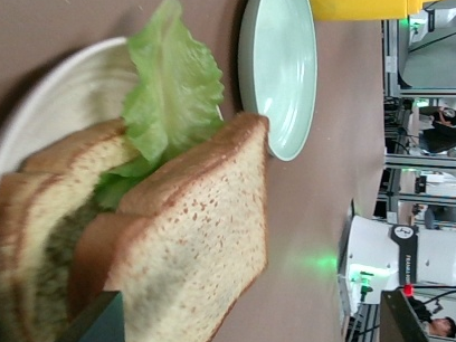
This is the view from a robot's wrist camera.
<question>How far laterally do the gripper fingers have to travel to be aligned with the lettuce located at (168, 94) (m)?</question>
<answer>left: 0.051 meters</answer>
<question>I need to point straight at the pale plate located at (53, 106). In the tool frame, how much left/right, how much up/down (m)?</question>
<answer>left: 0.095 meters, up: 0.072 meters</answer>
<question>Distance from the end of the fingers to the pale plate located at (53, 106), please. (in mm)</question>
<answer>126 millimeters</answer>
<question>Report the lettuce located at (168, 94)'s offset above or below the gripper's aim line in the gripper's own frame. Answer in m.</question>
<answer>up: 0.078 meters</answer>
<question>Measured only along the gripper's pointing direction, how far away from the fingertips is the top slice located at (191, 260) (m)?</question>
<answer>0.042 meters</answer>
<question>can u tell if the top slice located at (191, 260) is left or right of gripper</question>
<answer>left</answer>
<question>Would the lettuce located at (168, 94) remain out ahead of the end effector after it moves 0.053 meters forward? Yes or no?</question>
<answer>yes</answer>
